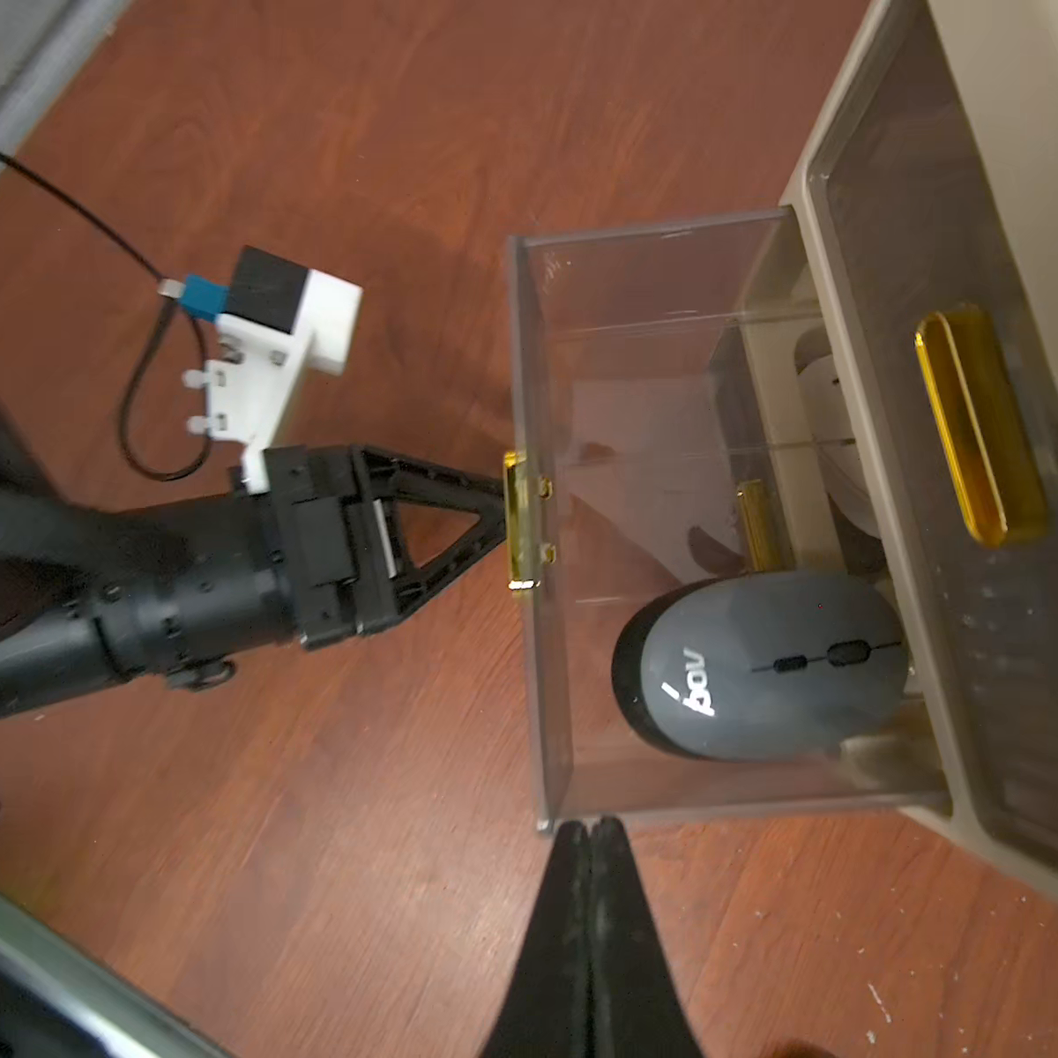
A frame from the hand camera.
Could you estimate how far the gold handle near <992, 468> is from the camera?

Approximately 12.9 centimetres

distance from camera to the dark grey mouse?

Approximately 20.4 centimetres

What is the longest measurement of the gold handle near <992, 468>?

Approximately 5.2 centimetres

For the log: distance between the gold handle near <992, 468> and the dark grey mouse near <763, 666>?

Approximately 9.9 centimetres

